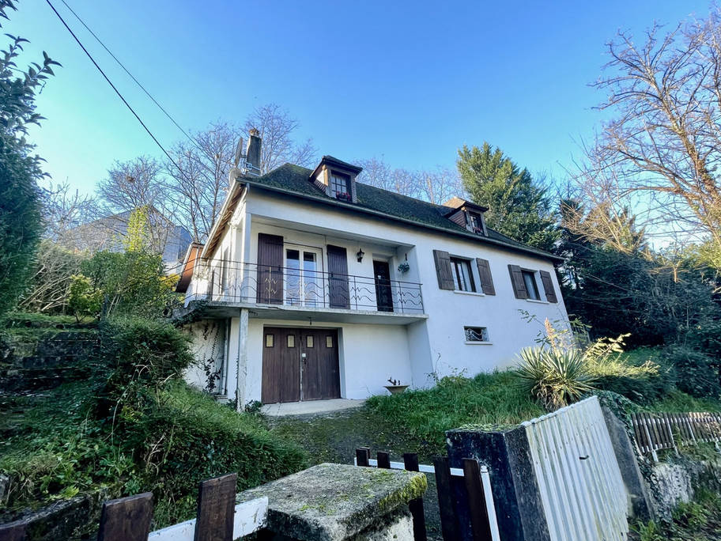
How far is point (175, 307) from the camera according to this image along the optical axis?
9046 mm

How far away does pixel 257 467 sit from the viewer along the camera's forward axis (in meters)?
3.82

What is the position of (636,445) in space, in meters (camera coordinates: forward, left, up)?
(4.84, -3.91, -2.48)

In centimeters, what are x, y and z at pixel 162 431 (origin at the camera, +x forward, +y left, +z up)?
(342, 217, -175)

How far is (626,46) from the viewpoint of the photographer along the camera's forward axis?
30.5 feet

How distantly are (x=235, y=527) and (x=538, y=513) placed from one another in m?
2.24

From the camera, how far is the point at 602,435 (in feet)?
13.9

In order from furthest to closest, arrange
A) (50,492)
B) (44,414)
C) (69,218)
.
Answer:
(69,218) > (44,414) > (50,492)

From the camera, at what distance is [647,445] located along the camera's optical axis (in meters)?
5.15

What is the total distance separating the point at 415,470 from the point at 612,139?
1157 centimetres

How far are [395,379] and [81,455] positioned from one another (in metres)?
8.98

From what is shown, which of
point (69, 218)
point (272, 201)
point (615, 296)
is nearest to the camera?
point (272, 201)

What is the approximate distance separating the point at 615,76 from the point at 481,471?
12025 millimetres

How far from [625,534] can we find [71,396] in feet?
23.6

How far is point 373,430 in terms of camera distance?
23.5 ft

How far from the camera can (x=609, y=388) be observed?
7.69 meters

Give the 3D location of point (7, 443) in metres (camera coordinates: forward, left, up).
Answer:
(3.07, 3.56, -1.73)

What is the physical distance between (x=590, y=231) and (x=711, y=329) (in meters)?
4.95

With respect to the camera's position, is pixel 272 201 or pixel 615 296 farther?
pixel 615 296

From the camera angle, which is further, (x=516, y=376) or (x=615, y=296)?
(x=615, y=296)

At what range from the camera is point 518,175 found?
22189mm

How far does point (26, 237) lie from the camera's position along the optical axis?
3826 millimetres

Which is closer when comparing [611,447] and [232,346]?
[611,447]
